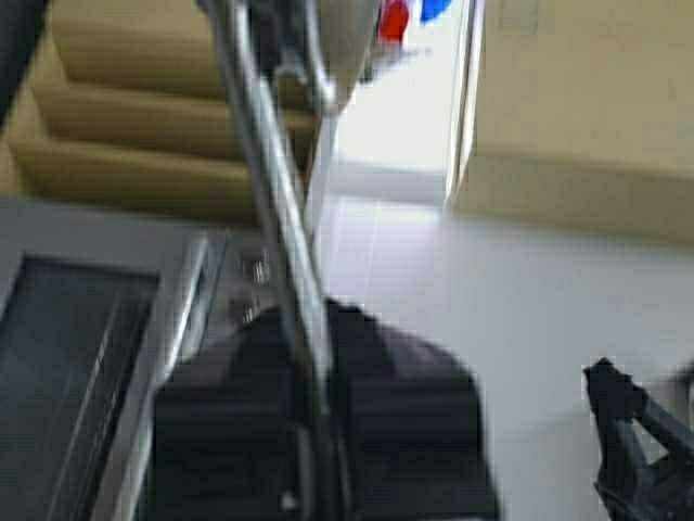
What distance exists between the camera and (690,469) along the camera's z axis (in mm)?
384

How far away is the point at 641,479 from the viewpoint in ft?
1.209

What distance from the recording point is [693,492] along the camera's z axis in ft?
1.251
